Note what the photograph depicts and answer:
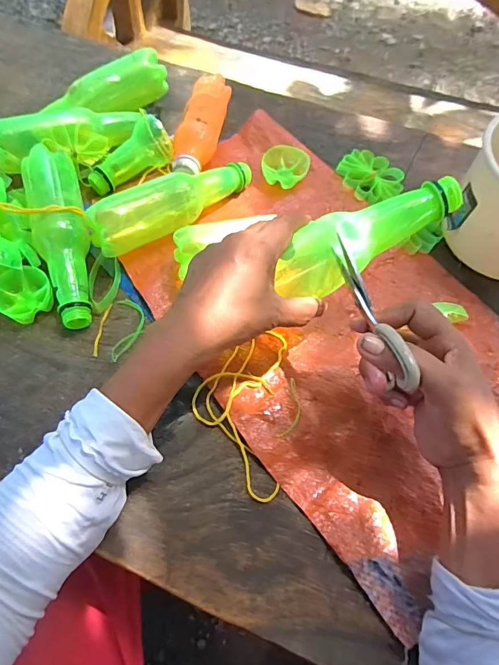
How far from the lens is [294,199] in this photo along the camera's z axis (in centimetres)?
50.5

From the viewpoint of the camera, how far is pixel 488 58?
6.816ft

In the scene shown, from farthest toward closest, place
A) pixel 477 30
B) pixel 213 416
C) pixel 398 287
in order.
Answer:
pixel 477 30, pixel 398 287, pixel 213 416

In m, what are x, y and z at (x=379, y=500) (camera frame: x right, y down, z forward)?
(0.105, 0.140, 0.345)

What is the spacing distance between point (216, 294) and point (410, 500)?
234 millimetres

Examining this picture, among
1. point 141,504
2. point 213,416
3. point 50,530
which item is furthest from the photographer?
point 213,416

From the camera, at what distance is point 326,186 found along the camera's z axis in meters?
0.515

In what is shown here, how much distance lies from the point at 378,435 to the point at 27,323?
0.348 metres

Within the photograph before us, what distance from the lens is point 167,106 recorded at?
579 mm

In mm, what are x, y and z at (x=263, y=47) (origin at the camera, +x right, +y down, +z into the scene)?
(44, -1258, 1966)

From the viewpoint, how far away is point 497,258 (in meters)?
0.444

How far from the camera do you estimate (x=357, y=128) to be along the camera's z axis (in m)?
0.585

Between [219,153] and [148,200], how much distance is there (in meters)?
0.150

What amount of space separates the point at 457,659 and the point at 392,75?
7.287 ft

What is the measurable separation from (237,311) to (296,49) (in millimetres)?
2136

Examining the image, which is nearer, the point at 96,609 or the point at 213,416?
the point at 213,416

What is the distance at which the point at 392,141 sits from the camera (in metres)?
0.575

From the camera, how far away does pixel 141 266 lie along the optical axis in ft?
1.426

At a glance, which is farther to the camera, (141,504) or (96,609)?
(96,609)

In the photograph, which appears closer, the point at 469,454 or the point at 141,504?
the point at 469,454

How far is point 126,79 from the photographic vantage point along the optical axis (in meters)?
0.515

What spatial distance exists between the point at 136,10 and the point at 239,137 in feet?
2.887

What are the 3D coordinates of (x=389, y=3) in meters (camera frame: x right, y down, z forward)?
(0.674, -1.619, 2.271)
